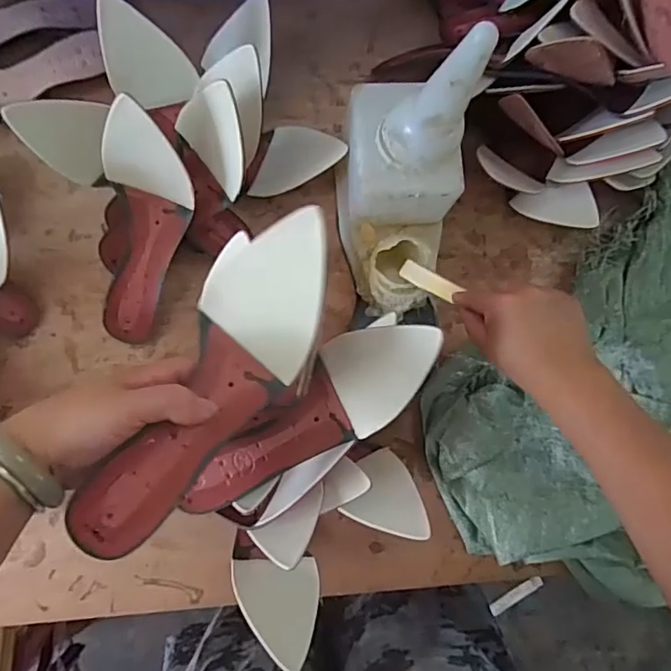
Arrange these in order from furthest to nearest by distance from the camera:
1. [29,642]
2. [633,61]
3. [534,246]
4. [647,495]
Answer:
[29,642]
[534,246]
[633,61]
[647,495]

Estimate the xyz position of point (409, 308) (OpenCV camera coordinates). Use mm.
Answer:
(79, -29, 570)

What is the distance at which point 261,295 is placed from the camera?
0.358 metres

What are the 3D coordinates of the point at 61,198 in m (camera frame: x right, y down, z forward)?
(-0.297, -0.149, 0.580)

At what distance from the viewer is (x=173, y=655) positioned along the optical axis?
98.2 centimetres

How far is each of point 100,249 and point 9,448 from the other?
31.6 centimetres

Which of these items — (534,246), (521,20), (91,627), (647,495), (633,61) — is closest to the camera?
(647,495)

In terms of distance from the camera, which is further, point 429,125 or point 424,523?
point 424,523

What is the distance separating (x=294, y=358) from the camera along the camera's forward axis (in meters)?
0.372

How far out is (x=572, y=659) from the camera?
130.0 cm

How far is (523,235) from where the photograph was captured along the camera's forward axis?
0.628m

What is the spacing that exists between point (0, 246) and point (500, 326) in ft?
1.468

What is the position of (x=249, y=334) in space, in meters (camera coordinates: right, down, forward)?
(-0.059, -0.001, 0.368)

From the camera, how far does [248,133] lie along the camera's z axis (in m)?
0.494

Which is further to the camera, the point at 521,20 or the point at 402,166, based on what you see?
the point at 521,20

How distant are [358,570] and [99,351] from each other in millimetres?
360

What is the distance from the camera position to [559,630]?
1.317 m

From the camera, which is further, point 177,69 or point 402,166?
point 177,69

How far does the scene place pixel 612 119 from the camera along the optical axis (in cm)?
50.0

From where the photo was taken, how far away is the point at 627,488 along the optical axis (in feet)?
1.184

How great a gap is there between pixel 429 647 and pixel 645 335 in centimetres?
41.5

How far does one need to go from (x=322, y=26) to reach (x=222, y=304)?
44.7cm

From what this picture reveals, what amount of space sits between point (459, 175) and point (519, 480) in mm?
303
